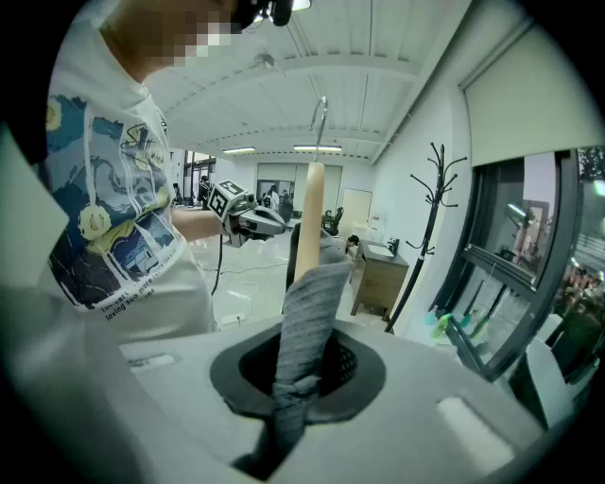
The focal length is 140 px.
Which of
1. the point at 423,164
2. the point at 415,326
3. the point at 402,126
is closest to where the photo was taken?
the point at 415,326

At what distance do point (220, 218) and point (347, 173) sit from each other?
499.5 centimetres

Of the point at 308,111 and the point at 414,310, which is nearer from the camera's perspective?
the point at 414,310

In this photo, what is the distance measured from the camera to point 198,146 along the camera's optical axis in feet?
12.310

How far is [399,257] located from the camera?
151.0 cm

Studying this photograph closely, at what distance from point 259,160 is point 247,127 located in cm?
189.5

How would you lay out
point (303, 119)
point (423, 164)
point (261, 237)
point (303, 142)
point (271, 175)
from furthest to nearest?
point (271, 175) → point (303, 142) → point (303, 119) → point (423, 164) → point (261, 237)

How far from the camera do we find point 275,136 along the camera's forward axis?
3.237 meters

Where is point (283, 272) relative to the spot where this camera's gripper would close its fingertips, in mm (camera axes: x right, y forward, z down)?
(-345, 2300, 485)

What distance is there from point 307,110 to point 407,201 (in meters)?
2.424

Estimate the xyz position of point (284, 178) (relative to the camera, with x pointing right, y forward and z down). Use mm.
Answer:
(-709, 4910, -2303)

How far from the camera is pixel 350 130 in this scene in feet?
8.840

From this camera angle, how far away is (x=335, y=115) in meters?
2.231

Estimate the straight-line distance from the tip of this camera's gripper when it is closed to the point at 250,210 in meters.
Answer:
0.292

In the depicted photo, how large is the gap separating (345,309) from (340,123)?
11.448ft

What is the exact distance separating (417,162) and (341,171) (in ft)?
11.271

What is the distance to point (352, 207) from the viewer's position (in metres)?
4.507

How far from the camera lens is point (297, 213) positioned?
206.04 inches

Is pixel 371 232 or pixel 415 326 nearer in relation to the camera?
pixel 415 326

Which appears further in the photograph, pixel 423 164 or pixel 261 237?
pixel 423 164

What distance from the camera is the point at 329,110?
2.061 m

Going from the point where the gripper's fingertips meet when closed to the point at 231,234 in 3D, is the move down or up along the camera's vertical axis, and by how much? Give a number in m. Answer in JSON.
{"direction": "up", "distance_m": 0.070}

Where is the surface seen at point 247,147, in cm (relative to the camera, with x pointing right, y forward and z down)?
(-170.0, 369.5, -282.5)

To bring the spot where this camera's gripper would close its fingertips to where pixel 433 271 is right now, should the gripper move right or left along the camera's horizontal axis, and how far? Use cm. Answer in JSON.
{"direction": "right", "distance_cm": 109.7}

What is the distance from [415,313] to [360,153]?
460.0 centimetres

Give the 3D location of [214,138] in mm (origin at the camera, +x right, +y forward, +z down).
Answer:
(-2830, 3500, -3264)

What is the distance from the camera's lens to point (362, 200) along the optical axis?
4.374 meters
